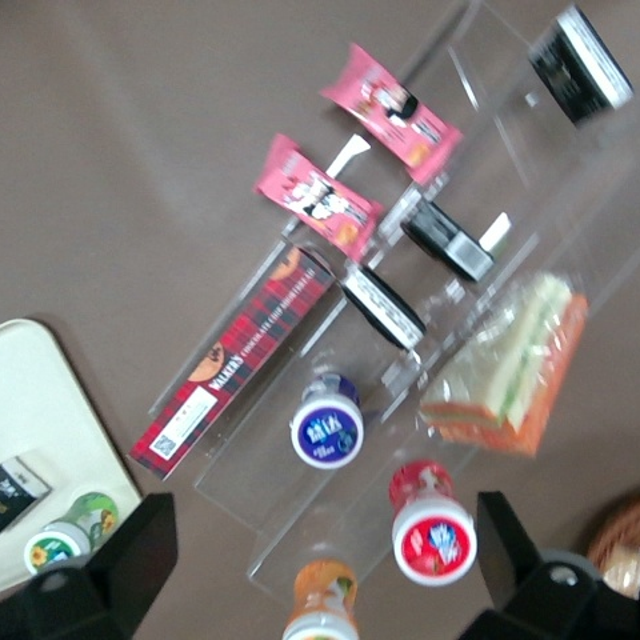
length of the sandwich (mm): 137
estimated width of the sandwich (mm): 71
the sandwich distance from lens (mm): 317
